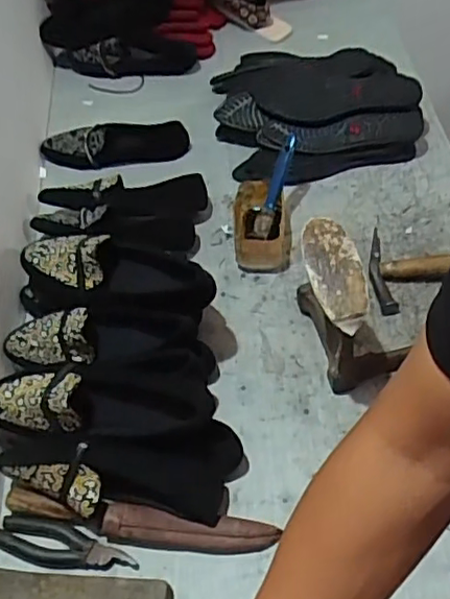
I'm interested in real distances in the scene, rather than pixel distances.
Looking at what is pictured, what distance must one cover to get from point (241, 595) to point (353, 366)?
0.975 feet

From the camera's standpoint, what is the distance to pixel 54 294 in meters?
0.805

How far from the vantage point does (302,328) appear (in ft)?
2.787

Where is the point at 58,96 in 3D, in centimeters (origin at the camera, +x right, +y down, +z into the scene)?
(-31.6, -38.6, 123.3)

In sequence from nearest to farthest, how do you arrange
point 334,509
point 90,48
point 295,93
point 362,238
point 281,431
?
point 334,509 < point 281,431 < point 362,238 < point 295,93 < point 90,48

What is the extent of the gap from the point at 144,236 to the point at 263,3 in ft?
1.853

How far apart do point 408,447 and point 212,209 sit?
67.9 centimetres

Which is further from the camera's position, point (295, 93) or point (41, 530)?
point (295, 93)

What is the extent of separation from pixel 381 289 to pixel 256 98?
0.399 meters

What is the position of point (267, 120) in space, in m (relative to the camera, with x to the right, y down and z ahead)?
(0.069, -0.287, 1.026)

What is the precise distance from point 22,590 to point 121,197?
54.2 centimetres

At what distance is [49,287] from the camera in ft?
2.640

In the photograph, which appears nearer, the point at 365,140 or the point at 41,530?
the point at 41,530

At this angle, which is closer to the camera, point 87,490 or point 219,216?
point 87,490

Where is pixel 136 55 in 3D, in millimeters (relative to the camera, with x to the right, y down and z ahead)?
(-162, -446, 1184)

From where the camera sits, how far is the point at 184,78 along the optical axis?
1.205 metres

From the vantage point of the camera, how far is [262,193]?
947mm

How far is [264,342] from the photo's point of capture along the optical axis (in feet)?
2.762

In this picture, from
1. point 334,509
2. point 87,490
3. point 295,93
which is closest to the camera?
point 334,509

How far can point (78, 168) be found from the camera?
1075 millimetres

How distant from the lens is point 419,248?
2.943 feet

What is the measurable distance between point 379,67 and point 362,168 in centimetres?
17.1

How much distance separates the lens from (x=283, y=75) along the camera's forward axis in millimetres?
1091
